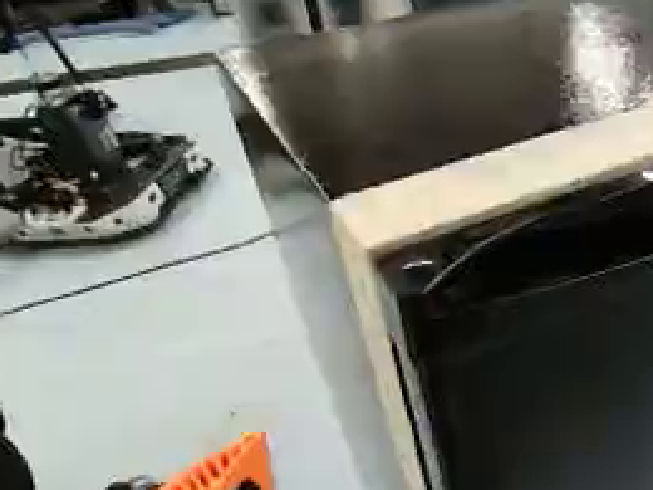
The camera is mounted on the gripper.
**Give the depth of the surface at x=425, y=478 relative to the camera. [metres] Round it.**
0.29 metres

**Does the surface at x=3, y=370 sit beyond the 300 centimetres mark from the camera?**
nope

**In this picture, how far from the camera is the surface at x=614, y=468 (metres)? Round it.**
0.28 metres

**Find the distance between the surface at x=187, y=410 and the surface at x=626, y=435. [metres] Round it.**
1.21 metres

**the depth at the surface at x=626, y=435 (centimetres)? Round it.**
27 centimetres

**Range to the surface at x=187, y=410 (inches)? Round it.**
54 inches

